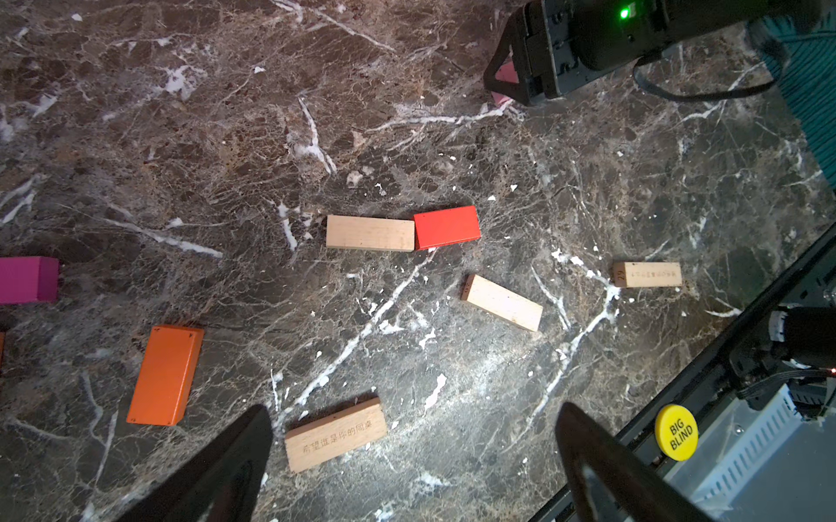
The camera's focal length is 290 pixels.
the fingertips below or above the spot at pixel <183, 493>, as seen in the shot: above
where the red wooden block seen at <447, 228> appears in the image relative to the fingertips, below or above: above
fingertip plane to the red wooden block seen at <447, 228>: 18.5 centimeters
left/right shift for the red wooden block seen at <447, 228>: 3.4 centimeters to the right
